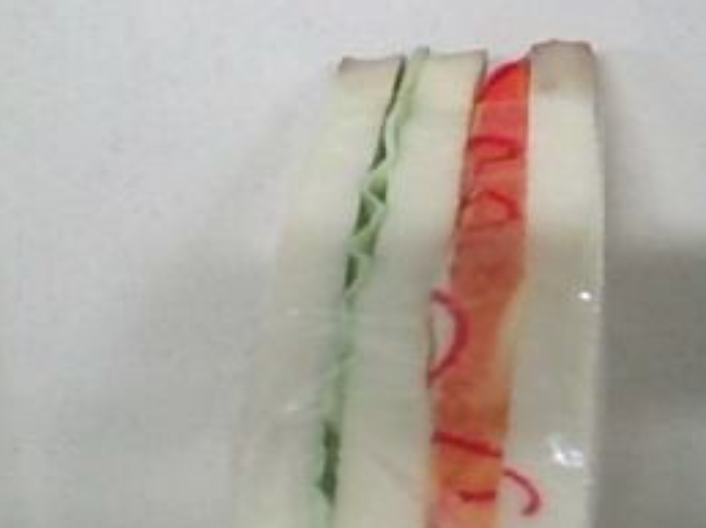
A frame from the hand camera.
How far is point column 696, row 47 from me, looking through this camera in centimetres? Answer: 19.1
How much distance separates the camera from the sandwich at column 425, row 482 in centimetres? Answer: 14.0
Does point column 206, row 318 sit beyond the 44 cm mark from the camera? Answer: Nope
